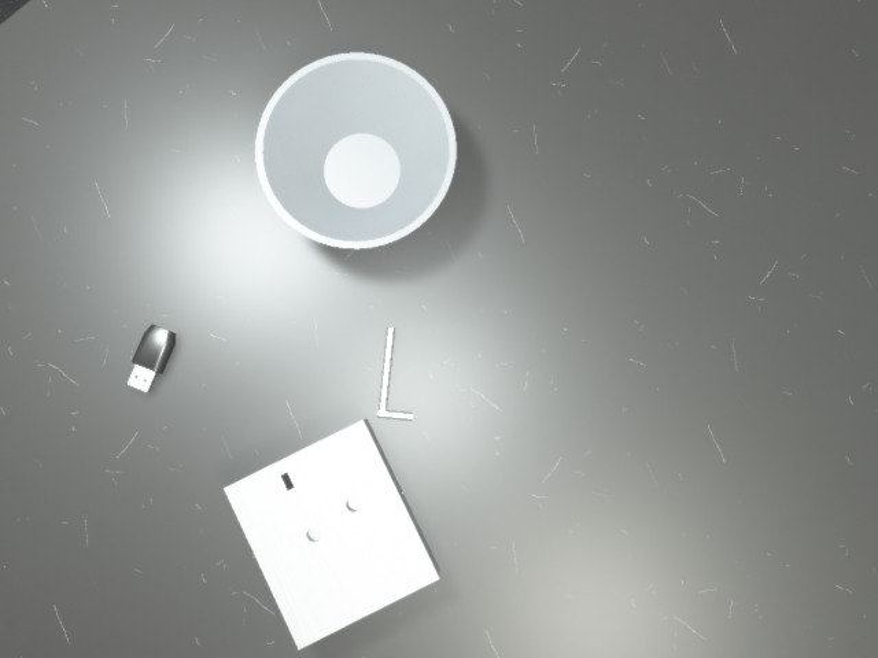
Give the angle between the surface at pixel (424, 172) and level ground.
55 degrees

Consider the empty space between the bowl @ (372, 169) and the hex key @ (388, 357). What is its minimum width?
5.5cm

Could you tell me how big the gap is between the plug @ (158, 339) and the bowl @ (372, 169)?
9.5cm

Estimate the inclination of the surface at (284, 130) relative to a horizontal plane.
56 degrees

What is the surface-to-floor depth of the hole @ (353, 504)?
1.5cm

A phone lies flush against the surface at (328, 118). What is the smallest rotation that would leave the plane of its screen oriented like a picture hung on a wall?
35 degrees

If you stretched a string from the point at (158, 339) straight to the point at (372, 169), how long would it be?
15.1cm

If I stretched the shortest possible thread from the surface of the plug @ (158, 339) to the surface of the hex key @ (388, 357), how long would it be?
11.6cm

